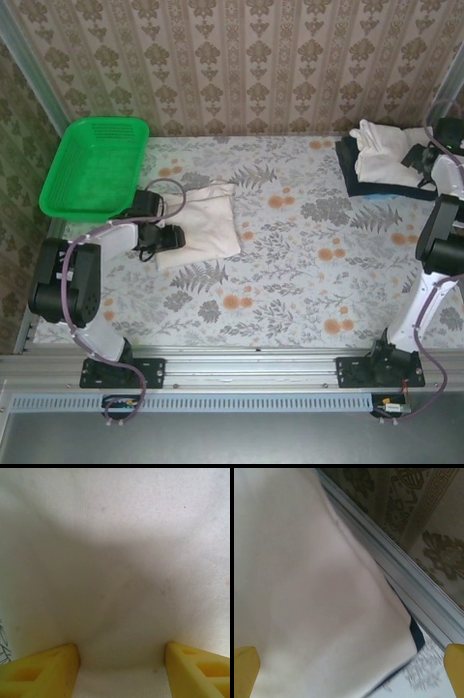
the metal rail seen at (396, 571) fingertip range	17 centimetres
finger-to-patterned wallpaper seen at (444, 540) gap	13 centimetres
